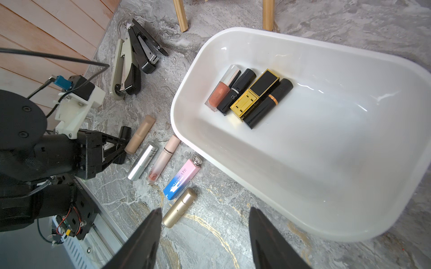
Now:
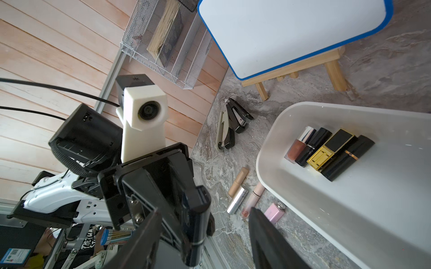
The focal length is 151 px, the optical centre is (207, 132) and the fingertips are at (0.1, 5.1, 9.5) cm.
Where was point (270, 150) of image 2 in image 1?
[189, 94]
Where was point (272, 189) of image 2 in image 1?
[191, 142]
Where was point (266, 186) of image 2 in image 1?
[184, 139]
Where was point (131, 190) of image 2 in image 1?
out of view
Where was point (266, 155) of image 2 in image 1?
[183, 100]
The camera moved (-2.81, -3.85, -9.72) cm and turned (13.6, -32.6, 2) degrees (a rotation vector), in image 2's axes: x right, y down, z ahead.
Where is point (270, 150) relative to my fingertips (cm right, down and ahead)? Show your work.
Match in image 1: (189, 94)
Lens distortion: small, but non-square pixels can throw off triangulation
Depth by eye ≈ 31.7 cm
Right of the camera ≈ 13.4 cm
Down from the camera ≈ 3.5 cm
From the fingertips = (right, down, depth) - fingertips = (13.4, 3.5, 31.7) - (0.1, 5.1, 9.5) = (13.3, -1.6, 22.2) cm
Is that point where the fingertips would close? no
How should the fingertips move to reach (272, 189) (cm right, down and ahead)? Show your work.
Match in image 1: (191, 142)
Lens distortion: small, but non-square pixels can throw off triangulation
Depth by eye ≈ 26.9 cm
Right of the camera ≈ 11.8 cm
Down from the camera ≈ 9.5 cm
From the fingertips = (right, down, depth) - fingertips = (11.8, 9.5, 26.9) - (0.1, 5.1, 9.5) = (11.7, 4.4, 17.4) cm
Is that point where the fingertips would close? no
